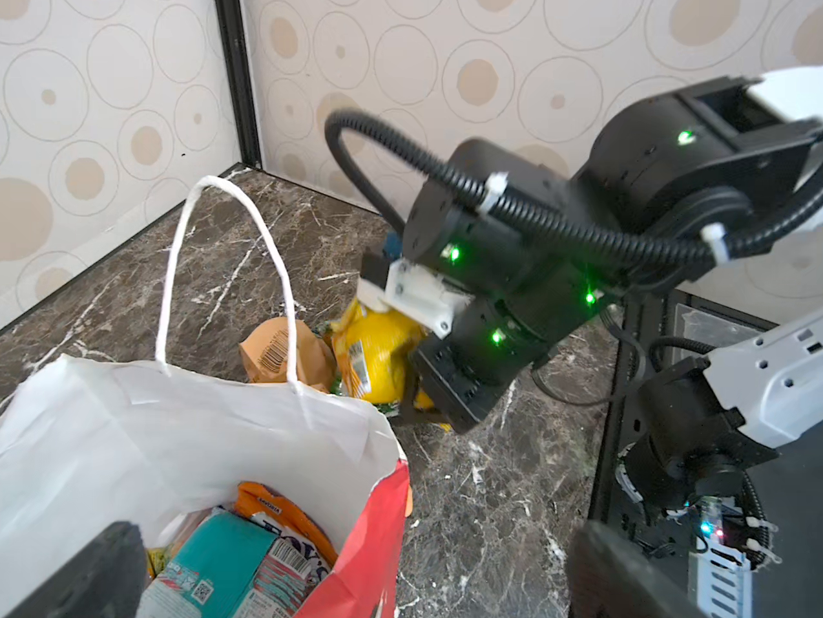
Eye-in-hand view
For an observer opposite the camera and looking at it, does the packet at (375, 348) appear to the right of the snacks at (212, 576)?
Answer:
no
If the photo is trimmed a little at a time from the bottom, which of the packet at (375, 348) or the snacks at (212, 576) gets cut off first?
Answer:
the snacks
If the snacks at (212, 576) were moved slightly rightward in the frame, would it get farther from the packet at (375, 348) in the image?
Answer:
no
